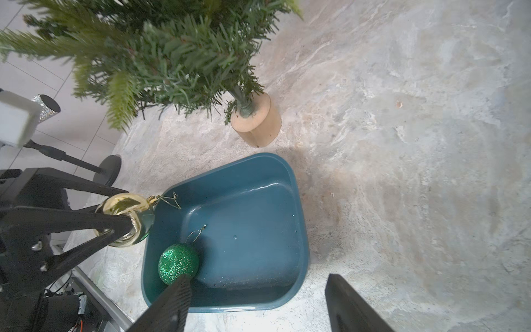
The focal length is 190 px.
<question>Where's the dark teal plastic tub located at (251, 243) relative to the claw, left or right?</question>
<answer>Left.</answer>
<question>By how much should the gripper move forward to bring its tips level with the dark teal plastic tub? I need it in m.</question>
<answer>0.144m.</answer>
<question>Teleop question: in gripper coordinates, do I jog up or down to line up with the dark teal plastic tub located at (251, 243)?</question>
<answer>Down.</answer>
